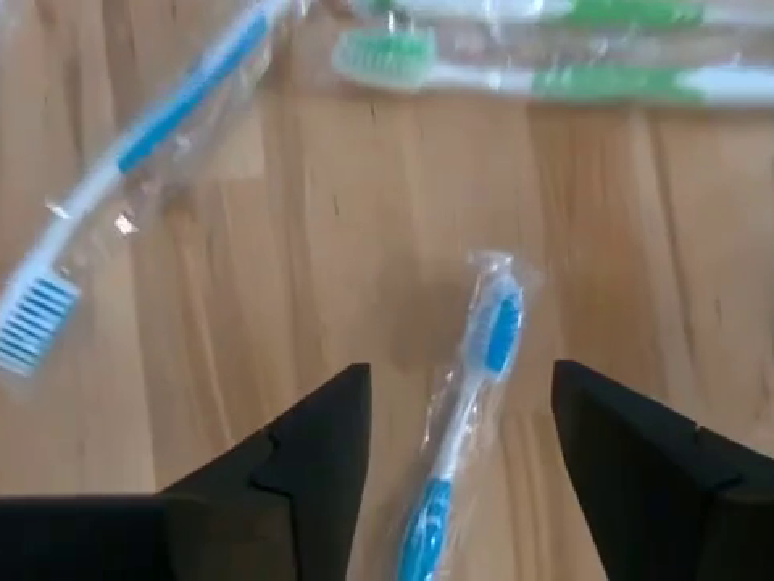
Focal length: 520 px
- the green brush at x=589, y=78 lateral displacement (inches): right 1.8
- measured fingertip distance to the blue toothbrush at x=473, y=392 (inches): 2.2
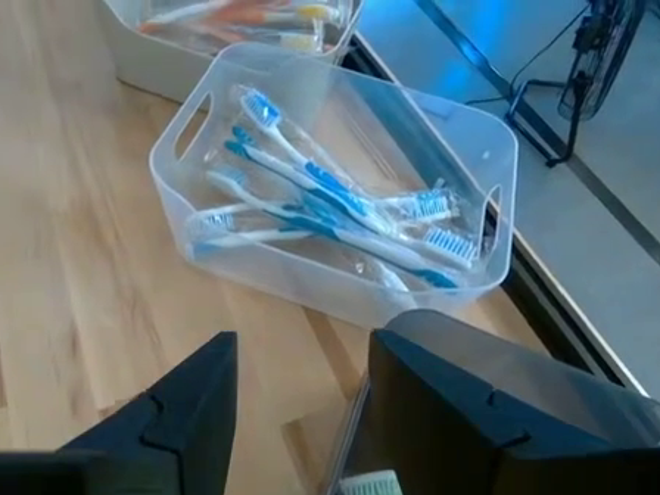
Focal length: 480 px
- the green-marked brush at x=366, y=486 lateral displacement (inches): right 1.5
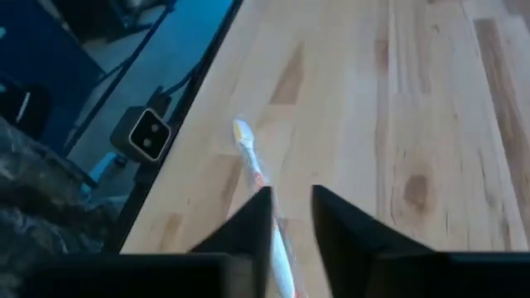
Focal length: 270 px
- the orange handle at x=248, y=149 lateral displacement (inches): left 1.3
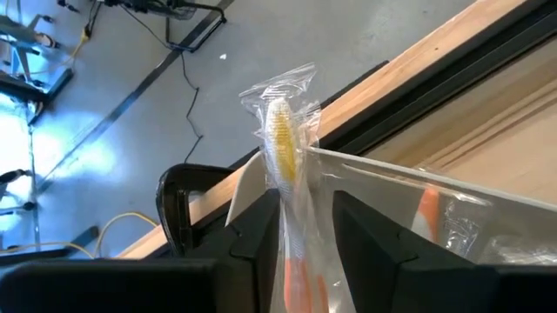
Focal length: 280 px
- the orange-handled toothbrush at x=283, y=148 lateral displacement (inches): left 0.4
